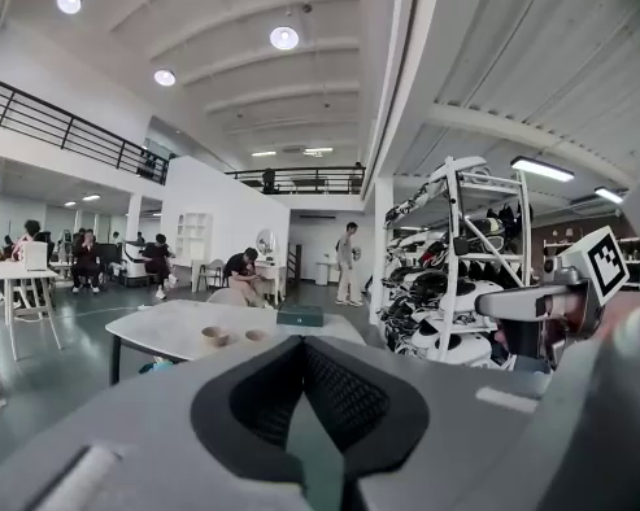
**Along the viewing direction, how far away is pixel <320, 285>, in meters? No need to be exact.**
6.4 m

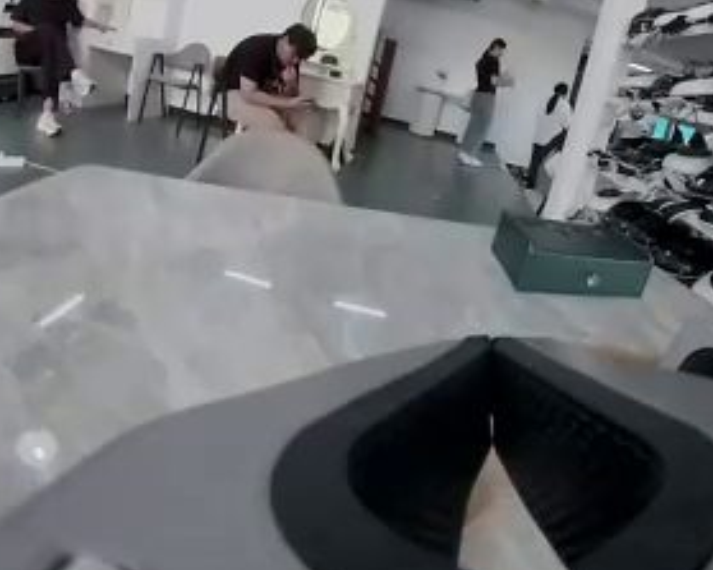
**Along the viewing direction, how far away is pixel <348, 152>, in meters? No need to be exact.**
3.7 m

